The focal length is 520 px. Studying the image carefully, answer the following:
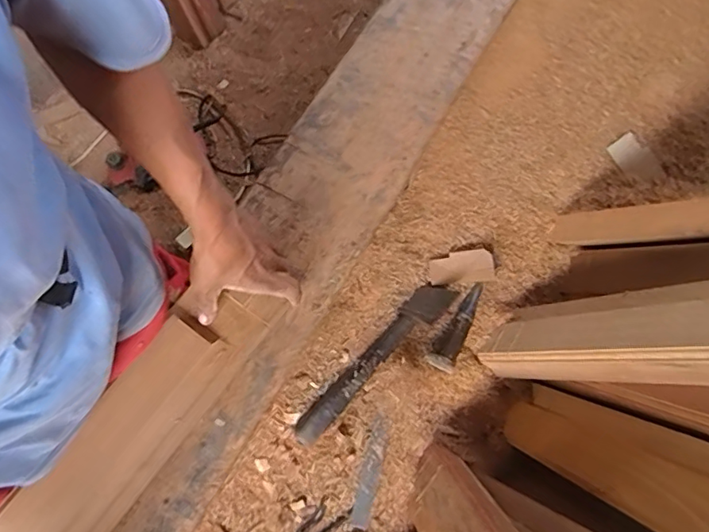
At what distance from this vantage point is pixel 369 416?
835 mm

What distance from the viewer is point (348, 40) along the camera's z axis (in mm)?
1552

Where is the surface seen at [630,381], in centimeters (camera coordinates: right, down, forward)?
(32.0, 13.4, 61.2)

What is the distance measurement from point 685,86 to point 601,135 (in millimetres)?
145

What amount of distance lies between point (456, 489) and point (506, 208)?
0.448m

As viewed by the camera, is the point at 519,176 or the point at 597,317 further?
the point at 519,176

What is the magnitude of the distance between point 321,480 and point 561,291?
0.486 m

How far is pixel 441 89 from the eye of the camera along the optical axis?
0.766m

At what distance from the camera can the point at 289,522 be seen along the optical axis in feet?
2.659

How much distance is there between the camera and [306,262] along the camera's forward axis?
67.2 cm

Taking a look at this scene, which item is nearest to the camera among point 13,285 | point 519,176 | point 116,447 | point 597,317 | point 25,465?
point 13,285

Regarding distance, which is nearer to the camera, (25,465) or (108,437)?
(25,465)

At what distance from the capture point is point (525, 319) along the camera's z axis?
2.613 feet

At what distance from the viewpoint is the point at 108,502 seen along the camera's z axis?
1.775ft

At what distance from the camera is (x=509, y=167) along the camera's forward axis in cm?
88.0

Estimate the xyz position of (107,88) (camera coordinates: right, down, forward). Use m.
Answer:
(-0.202, -0.145, 0.423)

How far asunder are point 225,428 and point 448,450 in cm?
38.5

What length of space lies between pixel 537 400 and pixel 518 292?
17.7cm

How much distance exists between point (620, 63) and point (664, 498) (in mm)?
672

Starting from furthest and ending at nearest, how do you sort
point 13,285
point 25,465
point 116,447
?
point 116,447
point 25,465
point 13,285

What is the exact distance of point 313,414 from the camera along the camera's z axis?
2.632 ft

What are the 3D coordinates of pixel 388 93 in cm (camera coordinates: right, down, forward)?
(4.9, -24.8, 75.4)

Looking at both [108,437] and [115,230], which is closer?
[115,230]
